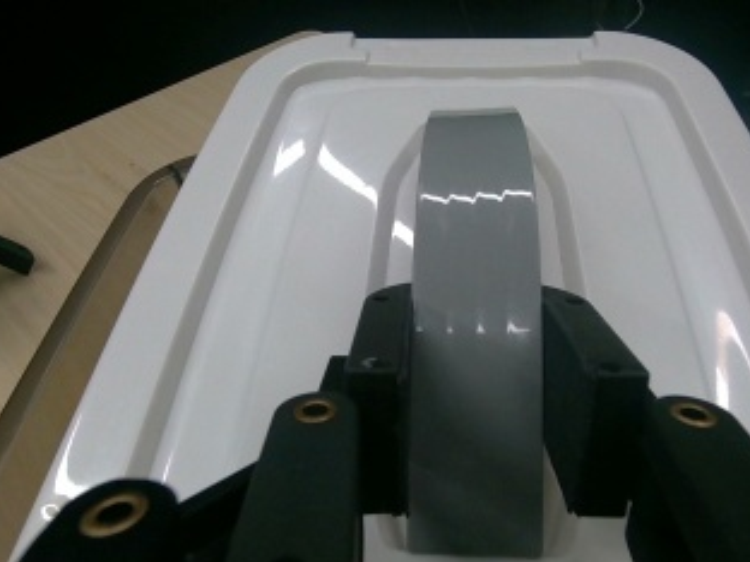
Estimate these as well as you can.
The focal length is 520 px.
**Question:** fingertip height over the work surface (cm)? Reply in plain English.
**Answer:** The drop is 18.5 cm.

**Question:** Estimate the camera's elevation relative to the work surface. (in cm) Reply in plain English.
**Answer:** The camera is at 27.4 cm.

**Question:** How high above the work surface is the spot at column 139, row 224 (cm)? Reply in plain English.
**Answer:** Its height is 12.8 cm.

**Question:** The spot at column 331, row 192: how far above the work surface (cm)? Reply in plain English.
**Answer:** It's 15.7 cm up.

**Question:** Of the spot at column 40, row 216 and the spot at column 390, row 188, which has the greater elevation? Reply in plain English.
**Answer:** It's the spot at column 390, row 188.

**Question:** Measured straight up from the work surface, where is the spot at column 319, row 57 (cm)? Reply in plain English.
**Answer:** Its height is 17.2 cm.

